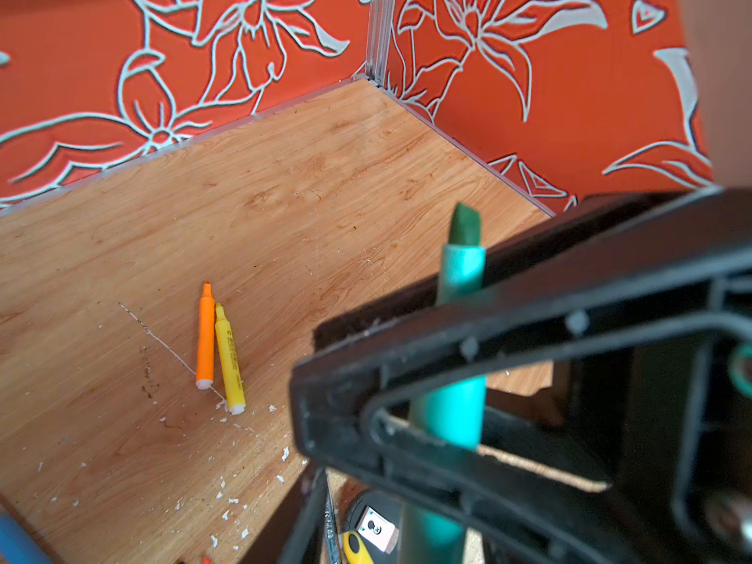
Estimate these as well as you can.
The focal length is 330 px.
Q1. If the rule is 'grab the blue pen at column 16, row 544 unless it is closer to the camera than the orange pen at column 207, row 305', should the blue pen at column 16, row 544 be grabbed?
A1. no

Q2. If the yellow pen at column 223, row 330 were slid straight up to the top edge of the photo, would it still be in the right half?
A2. no

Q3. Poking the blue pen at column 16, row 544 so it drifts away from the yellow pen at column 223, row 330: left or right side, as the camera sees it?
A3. right

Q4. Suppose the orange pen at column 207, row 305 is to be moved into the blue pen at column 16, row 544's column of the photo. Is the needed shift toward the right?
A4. no

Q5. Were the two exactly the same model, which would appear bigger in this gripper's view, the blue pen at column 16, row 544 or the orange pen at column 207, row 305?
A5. the blue pen

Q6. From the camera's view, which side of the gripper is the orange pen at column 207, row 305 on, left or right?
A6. left

